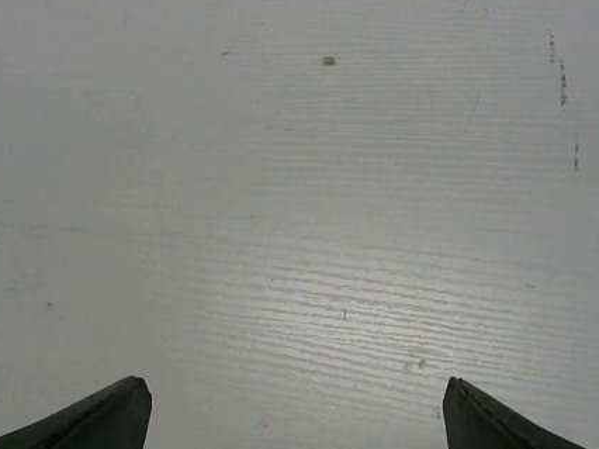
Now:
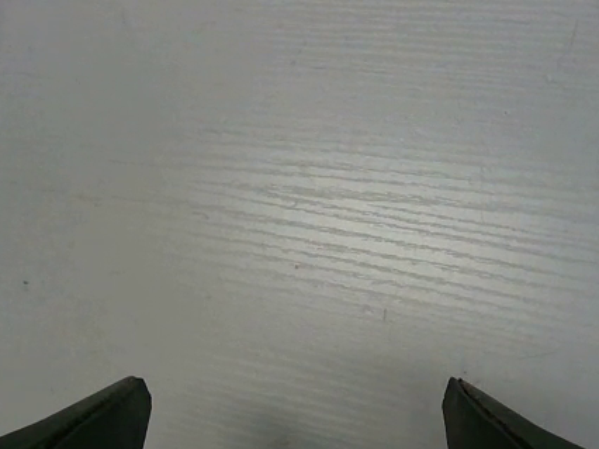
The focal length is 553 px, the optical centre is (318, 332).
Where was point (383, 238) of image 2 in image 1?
[340, 253]
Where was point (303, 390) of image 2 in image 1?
[278, 379]
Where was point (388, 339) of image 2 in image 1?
[348, 333]
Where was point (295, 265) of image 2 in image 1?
[271, 278]
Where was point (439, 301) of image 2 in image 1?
[387, 300]
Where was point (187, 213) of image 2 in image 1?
[184, 242]
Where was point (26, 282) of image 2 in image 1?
[48, 304]
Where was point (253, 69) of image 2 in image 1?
[237, 133]
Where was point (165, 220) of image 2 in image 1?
[166, 248]
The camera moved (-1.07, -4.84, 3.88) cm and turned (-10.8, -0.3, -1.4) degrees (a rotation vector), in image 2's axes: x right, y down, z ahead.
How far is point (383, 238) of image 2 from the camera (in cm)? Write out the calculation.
In image 1: (340, 253)
Lens distortion: small
Corrected for the turn = (340, 253) rotated by (10.8, 0.3, 1.4) degrees = (347, 143)
Parallax in y = 143 - 238 = -95 px
Pixels from centre = 143 - 332 = -189 px
Depth = (focal length * move down - pixels from centre * move ahead) / parallax = (553 * (-4.84) - (-189) * 3.88) / (-95) = (-2676.52 - (-733.32)) / (-95) = -1943.2 / (-95) = 20.5 cm
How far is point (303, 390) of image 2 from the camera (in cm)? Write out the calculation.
In image 1: (278, 379)
Lens distortion: small
Corrected for the turn = (278, 379) rotated by (10.8, 0.3, 1.4) degrees = (281, 273)
Parallax in y = 273 - 390 = -117 px
Pixels from centre = 273 - 332 = -59 px
Depth = (focal length * move down - pixels from centre * move ahead) / parallax = (553 * (-4.84) - (-59) * 3.88) / (-117) = (-2676.52 - (-228.92)) / (-117) = -2447.6 / (-117) = 20.9 cm
